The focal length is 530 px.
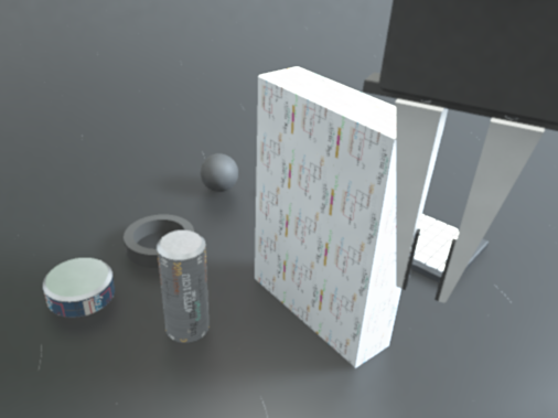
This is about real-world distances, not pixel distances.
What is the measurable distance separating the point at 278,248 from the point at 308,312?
8.7 cm

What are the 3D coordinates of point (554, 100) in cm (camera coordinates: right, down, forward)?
(10.2, -4.0, 19.8)

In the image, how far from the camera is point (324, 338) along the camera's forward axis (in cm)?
64.3

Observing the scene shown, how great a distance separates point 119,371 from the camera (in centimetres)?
59.3

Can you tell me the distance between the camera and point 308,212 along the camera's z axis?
1.929 ft

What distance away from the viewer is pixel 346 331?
23.71 inches

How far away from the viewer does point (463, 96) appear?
21.0 centimetres

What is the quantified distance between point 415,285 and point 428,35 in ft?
1.894

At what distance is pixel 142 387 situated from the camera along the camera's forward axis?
576 millimetres

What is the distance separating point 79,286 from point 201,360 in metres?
0.184

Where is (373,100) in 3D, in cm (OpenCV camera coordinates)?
(9.4, -10.8, 52.8)

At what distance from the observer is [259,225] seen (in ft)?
2.232

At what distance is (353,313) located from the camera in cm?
58.2

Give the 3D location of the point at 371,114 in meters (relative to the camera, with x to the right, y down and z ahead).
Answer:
(0.087, -0.089, 0.498)

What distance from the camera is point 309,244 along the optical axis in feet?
1.988

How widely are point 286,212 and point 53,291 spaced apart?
0.305m
